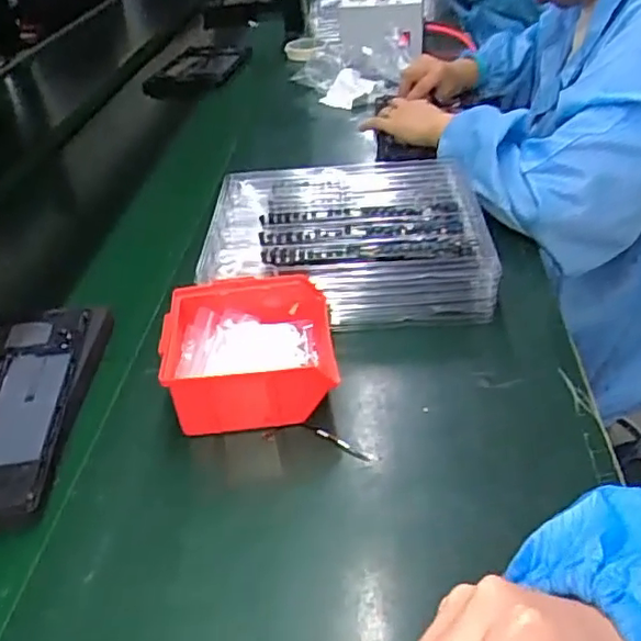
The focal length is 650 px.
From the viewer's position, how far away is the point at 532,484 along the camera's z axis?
466mm

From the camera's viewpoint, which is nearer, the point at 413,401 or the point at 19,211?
the point at 413,401

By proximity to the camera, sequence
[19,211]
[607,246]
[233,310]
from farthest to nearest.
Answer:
[19,211]
[607,246]
[233,310]

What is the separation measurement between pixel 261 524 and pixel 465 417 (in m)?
0.18

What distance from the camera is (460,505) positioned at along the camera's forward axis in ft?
1.49

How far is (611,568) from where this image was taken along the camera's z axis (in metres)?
0.29

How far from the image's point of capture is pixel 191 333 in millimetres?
563

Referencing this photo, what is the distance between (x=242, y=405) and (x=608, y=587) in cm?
29.5

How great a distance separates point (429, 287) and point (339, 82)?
0.62 meters

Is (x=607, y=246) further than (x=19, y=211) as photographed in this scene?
No

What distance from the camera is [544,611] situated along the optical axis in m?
0.24

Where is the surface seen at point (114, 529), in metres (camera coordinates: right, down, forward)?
(-0.145, 0.147, 0.460)

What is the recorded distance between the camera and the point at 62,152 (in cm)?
135.7

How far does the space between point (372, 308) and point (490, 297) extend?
10.7 centimetres

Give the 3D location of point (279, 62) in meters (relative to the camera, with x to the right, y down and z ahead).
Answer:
(-0.077, -0.485, 1.227)

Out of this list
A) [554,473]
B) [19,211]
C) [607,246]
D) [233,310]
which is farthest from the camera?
[19,211]

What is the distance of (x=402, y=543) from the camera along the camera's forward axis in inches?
17.10

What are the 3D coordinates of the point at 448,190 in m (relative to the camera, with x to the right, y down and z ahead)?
(0.137, -0.139, 0.699)

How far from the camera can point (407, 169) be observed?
2.453ft

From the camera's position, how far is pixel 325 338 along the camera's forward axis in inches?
22.74

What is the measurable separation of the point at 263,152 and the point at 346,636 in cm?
77.6

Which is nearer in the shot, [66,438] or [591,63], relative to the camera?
[66,438]

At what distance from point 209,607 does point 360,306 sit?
294 millimetres
